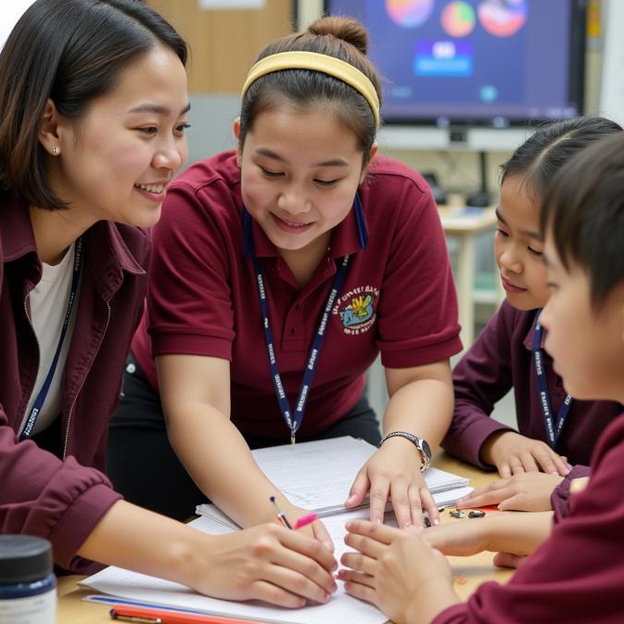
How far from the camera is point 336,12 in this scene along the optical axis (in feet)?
17.4

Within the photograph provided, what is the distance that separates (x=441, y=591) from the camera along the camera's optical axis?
1.16 m

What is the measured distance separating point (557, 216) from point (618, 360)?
0.43 ft

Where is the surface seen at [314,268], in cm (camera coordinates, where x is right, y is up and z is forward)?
(0, 7, 189)

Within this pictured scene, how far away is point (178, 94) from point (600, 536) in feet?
2.91

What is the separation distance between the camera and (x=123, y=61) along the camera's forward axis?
1.50 meters

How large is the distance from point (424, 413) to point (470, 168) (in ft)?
12.0

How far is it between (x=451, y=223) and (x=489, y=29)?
1.23 metres

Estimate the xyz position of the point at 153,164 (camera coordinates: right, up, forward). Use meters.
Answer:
(-0.21, 0.19, 1.55)

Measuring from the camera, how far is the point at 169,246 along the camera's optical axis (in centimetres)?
180

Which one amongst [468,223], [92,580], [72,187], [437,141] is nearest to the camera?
[92,580]

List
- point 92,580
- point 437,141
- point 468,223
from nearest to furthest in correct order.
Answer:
point 92,580
point 468,223
point 437,141

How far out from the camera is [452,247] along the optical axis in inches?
178

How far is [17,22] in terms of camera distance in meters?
1.53

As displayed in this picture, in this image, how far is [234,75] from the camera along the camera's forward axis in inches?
227

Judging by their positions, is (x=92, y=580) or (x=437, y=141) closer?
(x=92, y=580)

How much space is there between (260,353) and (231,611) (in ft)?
2.30

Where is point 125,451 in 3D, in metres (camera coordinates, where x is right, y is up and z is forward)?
(-0.33, -0.24, 2.08)

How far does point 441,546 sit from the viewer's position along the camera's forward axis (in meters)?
1.36

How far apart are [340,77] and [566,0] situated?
353 cm

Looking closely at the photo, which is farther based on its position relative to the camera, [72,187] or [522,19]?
[522,19]

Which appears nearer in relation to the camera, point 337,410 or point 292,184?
point 292,184

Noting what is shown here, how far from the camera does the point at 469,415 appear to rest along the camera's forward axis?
1.89m
